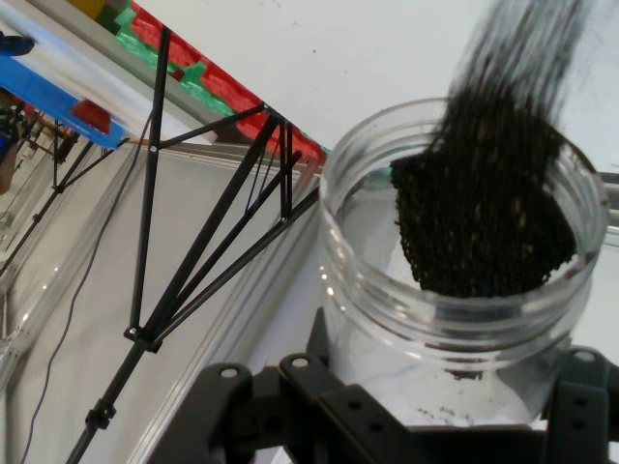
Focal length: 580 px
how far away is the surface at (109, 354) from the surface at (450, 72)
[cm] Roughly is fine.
167
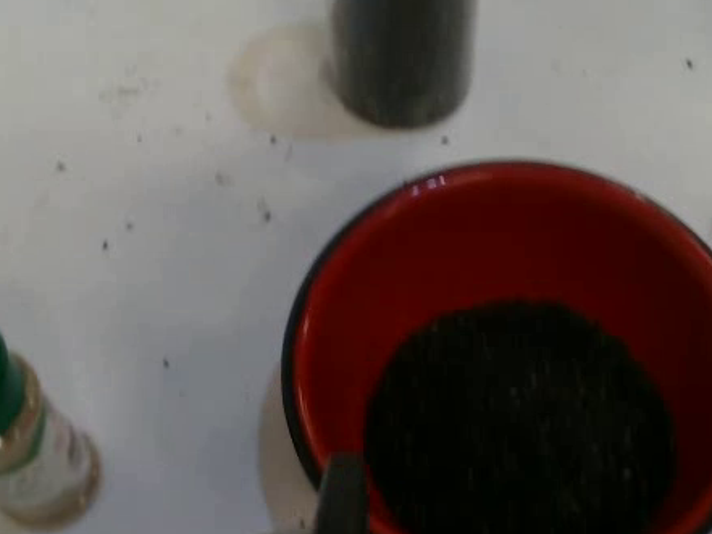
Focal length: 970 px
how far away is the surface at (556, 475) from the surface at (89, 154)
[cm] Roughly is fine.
25
